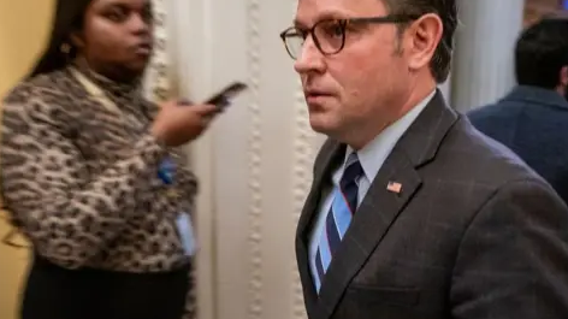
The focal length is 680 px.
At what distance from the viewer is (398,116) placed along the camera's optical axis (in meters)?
0.86

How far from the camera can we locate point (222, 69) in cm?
159

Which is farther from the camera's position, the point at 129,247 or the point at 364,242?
the point at 129,247

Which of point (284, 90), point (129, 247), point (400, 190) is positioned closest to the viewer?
point (400, 190)

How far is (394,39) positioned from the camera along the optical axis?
823 millimetres

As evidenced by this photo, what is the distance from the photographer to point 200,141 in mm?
1624

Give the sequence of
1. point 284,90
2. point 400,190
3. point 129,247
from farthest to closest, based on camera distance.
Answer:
point 284,90
point 129,247
point 400,190

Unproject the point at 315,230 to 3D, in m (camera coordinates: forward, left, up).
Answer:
(1.02, -0.05, -0.11)

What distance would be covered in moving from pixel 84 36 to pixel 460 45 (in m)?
1.82

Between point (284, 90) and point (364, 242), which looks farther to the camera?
point (284, 90)

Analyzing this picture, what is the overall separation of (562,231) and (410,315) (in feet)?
0.62

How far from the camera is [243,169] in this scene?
165 centimetres

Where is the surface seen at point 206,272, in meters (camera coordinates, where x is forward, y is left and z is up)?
(1.69, 0.19, -0.28)

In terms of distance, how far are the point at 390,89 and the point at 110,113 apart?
0.62 metres

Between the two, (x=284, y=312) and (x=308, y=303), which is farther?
(x=284, y=312)

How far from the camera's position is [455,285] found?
744 millimetres

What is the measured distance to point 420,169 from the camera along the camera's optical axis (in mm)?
822

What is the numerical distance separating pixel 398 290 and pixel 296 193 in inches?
35.6

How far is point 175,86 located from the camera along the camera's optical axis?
162cm

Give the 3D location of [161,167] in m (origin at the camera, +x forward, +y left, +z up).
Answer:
(1.31, 0.23, -0.02)

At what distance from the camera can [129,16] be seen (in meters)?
1.30

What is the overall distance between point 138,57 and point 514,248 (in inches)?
33.3

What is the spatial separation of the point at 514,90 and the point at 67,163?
47.2 inches
